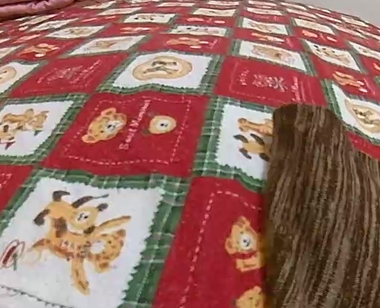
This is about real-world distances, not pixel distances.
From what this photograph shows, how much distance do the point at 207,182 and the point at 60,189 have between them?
7.9cm

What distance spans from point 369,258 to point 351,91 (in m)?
0.24

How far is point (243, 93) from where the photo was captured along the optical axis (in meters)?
0.26

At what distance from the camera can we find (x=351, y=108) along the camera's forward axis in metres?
0.27

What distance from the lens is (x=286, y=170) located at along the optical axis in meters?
0.16

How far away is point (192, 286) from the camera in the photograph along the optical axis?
11.4 cm

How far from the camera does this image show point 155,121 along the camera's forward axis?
21.5 centimetres

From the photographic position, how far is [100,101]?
0.24 meters

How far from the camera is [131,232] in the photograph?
13.6 cm

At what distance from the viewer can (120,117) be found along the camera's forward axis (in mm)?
222

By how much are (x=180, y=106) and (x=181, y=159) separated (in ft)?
0.21

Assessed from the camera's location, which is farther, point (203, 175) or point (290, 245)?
point (203, 175)

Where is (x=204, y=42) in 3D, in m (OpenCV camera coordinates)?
(0.018, -0.138, 0.372)

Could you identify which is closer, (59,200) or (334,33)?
(59,200)

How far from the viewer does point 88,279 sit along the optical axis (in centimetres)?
11.4

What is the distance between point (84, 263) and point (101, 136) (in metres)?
0.10

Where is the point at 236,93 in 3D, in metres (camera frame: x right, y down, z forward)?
(0.037, -0.051, 0.254)

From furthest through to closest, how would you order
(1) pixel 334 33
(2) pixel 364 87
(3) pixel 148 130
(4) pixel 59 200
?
1. (1) pixel 334 33
2. (2) pixel 364 87
3. (3) pixel 148 130
4. (4) pixel 59 200

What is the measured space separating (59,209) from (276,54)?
30.4 cm

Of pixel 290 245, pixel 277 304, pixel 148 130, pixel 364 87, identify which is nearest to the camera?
pixel 277 304

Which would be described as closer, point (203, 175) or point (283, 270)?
point (283, 270)

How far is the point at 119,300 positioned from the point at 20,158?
0.421 ft

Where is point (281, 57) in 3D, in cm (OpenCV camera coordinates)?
(10.5, -11.8, 35.2)
